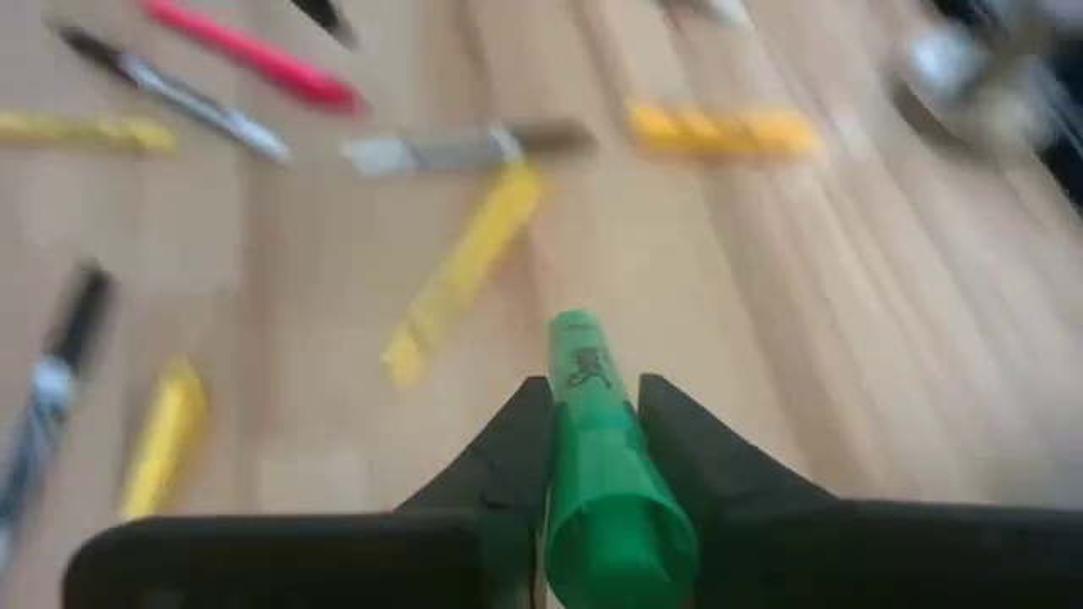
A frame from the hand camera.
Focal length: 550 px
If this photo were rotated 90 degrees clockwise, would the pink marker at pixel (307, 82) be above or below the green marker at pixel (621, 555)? above
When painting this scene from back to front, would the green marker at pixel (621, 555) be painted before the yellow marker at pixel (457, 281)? no
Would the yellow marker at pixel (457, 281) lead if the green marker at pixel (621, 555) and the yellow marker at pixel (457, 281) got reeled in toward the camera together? no
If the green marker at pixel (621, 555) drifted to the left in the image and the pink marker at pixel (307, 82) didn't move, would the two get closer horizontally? yes
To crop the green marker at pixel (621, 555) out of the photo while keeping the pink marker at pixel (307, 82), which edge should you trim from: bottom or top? bottom
